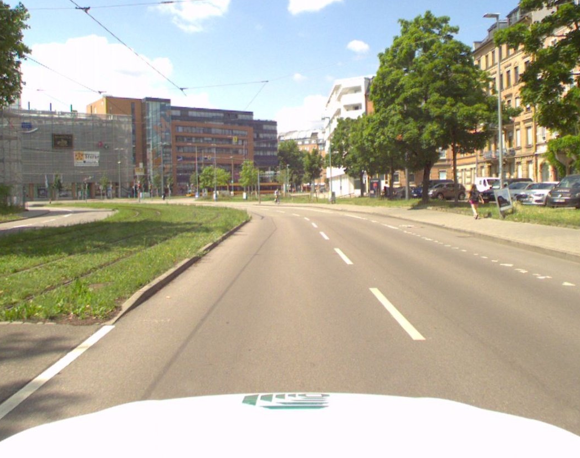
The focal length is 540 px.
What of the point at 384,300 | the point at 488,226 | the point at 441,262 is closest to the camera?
the point at 384,300

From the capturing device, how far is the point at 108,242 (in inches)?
580

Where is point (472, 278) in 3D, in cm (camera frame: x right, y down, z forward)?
(311, 82, 936)

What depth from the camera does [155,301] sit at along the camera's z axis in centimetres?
727

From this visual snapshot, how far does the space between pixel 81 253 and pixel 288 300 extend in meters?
6.65

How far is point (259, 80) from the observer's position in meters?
21.3

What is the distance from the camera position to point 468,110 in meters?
28.3

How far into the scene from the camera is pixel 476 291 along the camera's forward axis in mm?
8221

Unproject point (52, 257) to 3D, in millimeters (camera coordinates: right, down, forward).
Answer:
(-5300, 605, 11915)

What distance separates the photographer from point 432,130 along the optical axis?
29.0 metres

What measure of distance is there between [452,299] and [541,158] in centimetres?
5268

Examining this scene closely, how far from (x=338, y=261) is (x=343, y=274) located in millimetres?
1816

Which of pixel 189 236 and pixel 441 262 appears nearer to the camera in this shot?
pixel 441 262

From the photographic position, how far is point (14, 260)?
1119 centimetres

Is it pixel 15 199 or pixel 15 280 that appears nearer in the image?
pixel 15 280

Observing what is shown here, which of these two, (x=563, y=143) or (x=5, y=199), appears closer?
(x=5, y=199)

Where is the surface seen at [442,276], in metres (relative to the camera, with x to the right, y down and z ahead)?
(2.67, 0.79, 9.58)

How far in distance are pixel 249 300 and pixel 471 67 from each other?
88.3 feet

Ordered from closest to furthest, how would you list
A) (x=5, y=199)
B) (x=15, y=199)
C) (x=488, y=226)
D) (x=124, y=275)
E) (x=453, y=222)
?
(x=124, y=275), (x=488, y=226), (x=453, y=222), (x=5, y=199), (x=15, y=199)

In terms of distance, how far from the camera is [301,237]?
17.3 metres

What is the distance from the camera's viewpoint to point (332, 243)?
15227 millimetres

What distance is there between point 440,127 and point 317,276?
22081mm

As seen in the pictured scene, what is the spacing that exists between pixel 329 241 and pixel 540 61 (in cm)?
848
